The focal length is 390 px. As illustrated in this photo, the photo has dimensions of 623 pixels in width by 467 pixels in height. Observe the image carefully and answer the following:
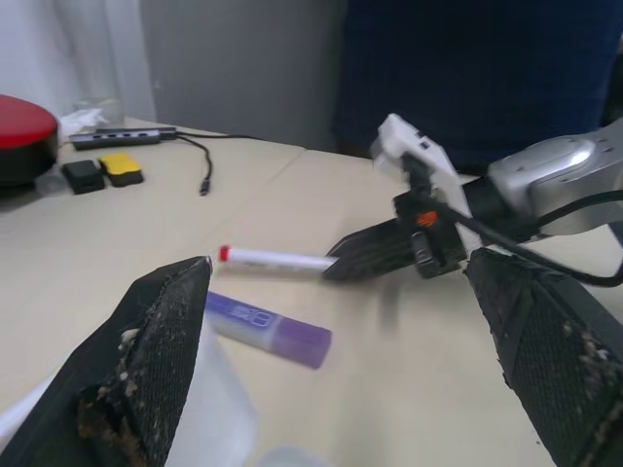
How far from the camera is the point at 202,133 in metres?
0.629

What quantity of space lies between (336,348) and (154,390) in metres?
0.196

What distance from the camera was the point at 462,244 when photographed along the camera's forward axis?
250 millimetres

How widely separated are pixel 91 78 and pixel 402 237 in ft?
1.915

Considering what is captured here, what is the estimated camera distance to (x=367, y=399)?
22.1 cm

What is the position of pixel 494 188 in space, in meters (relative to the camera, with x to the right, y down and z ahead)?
(0.123, -0.031, 0.256)

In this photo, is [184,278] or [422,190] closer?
[184,278]

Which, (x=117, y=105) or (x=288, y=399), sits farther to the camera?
(x=117, y=105)

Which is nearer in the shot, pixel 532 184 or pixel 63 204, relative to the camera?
pixel 532 184

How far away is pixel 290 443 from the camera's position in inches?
7.70

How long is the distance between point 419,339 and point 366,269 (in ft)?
0.206

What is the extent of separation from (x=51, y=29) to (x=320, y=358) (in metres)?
0.647

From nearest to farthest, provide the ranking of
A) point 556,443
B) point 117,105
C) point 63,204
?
1. point 556,443
2. point 63,204
3. point 117,105

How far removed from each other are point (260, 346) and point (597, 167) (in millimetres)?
232

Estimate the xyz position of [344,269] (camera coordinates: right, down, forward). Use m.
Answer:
(0.025, 0.027, 0.298)

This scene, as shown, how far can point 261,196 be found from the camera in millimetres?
440

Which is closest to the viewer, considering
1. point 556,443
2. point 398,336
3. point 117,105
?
point 556,443

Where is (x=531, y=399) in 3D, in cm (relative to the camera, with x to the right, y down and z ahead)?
(4.3, 3.3, 7.5)

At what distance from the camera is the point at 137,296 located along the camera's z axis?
0.239 ft

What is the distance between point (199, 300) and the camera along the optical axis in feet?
0.308

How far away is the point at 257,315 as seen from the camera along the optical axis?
0.841 feet

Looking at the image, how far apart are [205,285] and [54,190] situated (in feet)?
1.404

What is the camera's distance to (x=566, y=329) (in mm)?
65
